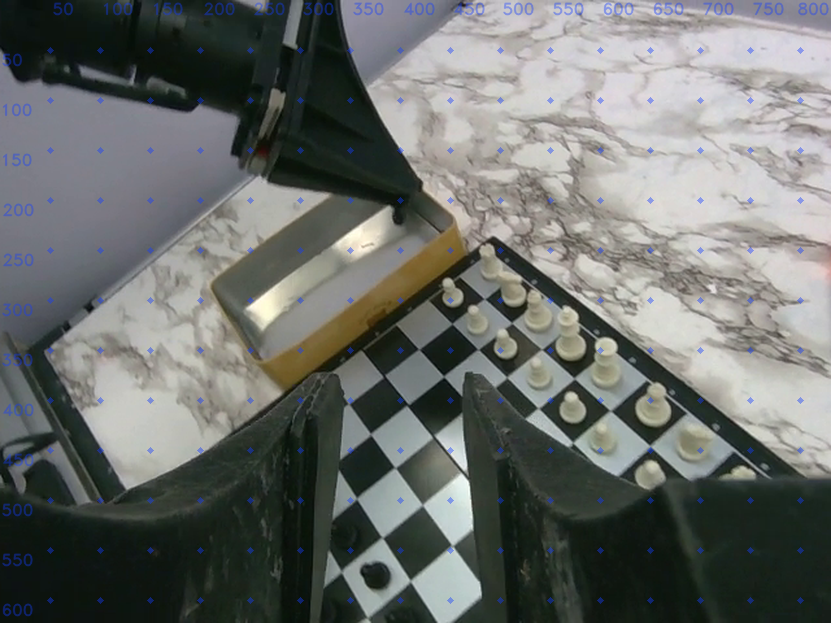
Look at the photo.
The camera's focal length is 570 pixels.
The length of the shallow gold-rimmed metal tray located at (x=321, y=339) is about twenty centimetres.
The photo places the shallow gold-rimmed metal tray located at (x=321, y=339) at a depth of forty-two centimetres.
